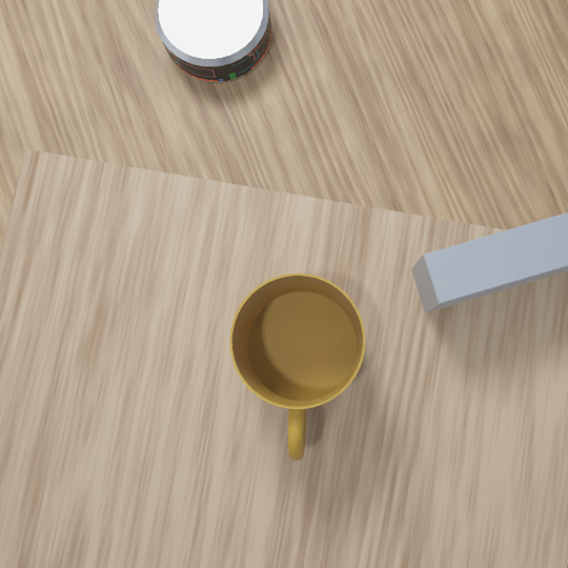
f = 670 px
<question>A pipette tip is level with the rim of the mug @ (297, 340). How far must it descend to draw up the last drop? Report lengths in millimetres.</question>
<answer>78</answer>
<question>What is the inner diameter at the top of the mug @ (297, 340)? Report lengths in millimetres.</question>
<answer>80</answer>
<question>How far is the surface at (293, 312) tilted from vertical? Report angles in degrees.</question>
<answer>90</answer>
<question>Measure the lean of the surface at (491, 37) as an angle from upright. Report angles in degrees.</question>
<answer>90</answer>
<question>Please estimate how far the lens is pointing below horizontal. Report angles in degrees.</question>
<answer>82</answer>
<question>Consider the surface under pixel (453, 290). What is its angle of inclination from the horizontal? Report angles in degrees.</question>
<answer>0</answer>
